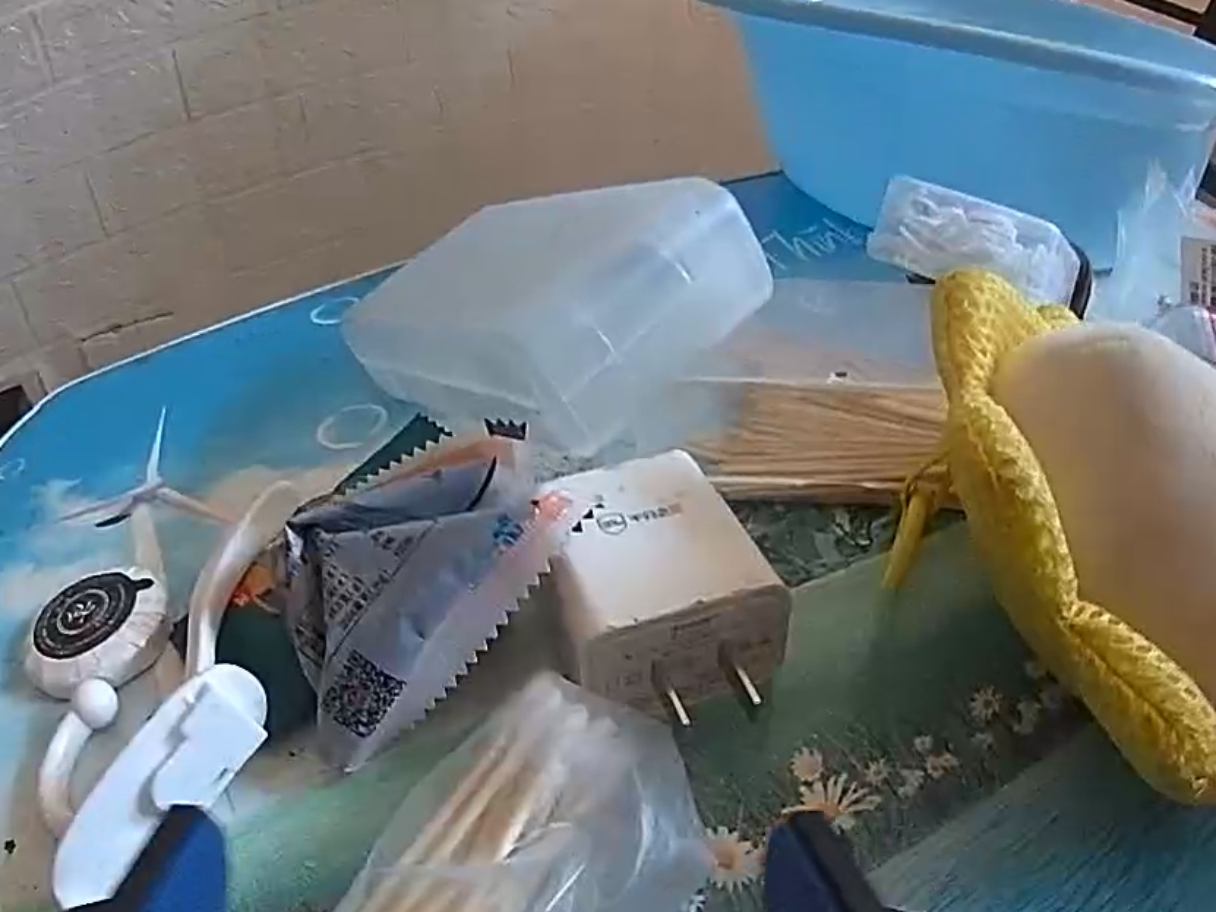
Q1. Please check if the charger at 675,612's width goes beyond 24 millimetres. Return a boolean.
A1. True

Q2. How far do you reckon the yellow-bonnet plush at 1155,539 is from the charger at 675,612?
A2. Best guess: 79 millimetres.

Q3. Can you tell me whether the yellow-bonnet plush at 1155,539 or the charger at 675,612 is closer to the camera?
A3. Looks like the yellow-bonnet plush.

